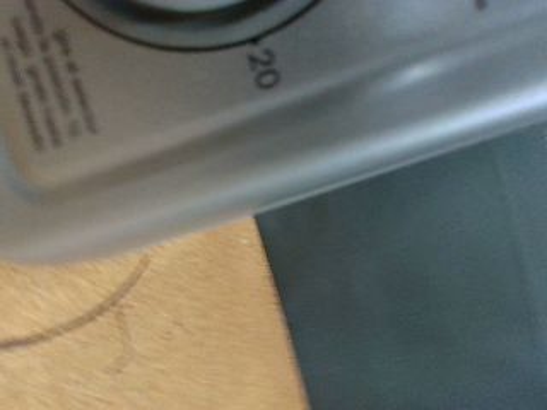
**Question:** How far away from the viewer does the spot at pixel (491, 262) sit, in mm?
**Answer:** That's 401 mm.

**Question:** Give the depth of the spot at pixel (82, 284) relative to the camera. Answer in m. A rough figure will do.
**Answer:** Somewhere near 0.20 m.

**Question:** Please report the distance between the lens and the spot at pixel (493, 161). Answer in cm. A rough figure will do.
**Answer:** Roughly 39 cm.

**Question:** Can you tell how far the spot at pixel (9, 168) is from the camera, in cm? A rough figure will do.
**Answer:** 6 cm or so.

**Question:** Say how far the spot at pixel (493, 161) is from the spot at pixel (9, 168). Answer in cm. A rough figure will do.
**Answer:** ~38 cm

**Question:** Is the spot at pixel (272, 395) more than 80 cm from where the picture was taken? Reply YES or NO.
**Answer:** NO

